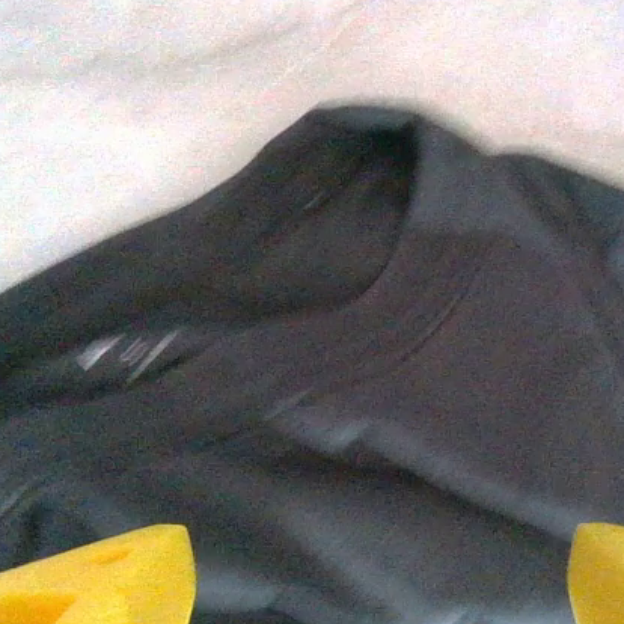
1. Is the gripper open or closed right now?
The gripper is open, with its two fingers far apart.
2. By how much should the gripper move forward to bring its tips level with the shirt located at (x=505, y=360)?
0.10m
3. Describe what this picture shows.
A blurry view of a crumpled dark garment lying on a pale surface, with two yellow gripper fingertips at the bottom corners.
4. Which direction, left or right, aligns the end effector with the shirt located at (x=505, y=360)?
right
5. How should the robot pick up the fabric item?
Pinch a raised fold firmly and lift slowly so the cloth doesn't slip or snag.
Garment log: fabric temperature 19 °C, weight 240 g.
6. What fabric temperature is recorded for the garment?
19 °C
